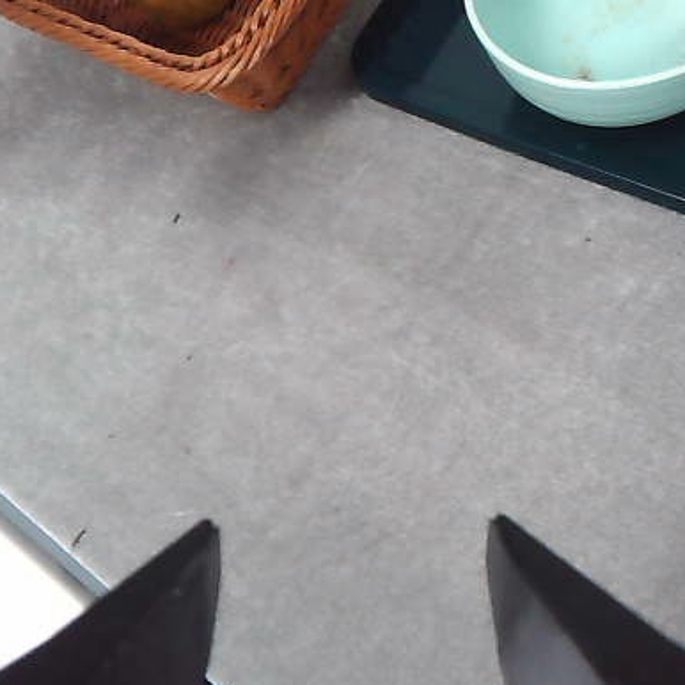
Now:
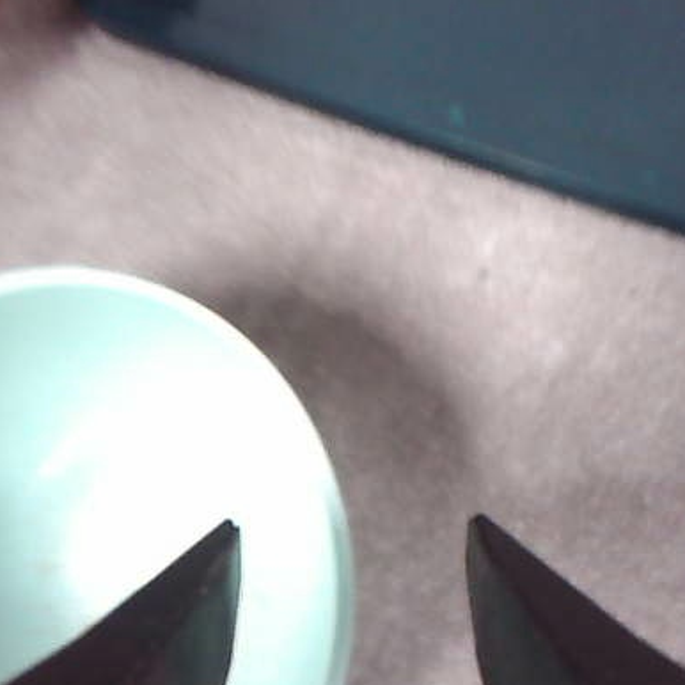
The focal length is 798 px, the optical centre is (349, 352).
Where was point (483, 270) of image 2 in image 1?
[586, 236]
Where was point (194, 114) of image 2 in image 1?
[419, 143]
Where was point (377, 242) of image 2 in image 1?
[523, 218]
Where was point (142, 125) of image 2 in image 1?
[387, 148]
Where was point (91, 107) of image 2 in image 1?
[357, 137]
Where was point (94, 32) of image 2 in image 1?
[362, 94]
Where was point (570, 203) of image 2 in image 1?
[644, 200]
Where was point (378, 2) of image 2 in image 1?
hidden
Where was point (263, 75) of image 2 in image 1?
[463, 121]
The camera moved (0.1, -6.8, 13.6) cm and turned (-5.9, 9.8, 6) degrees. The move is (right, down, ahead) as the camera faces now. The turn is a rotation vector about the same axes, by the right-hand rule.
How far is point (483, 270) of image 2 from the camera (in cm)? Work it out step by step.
Same point in image 1: (586, 236)
Lens distortion: small
Without the rotation = (586, 236) rotated by (5.9, -9.8, -6) degrees = (430, 139)
Parallax in y = 139 - 270 = -131 px
Pixels from centre = 139 - 352 = -213 px
Depth = (focal length * move down - pixels from centre * move ahead) / parallax = (798 * (-6.8) - (-213) * 13.6) / (-131) = (-5426.4 - (-2896.8)) / (-131) = -2529.6 / (-131) = 19.3 cm
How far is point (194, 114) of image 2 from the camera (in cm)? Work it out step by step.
Same point in image 1: (419, 143)
Lens distortion: small
Without the rotation = (419, 143) rotated by (5.9, -9.8, -6) degrees = (255, 53)
Parallax in x = 255 - 194 = 61 px
Pixels from centre = 255 - 349 = -94 px
Depth = (focal length * move right - pixels from centre * move ahead) / parallax = (798 * 0.1 - (-94) * 13.6) / 61 = (79.8 - (-1278.4)) / 61 = 1358.2 / 61 = 22.3 cm
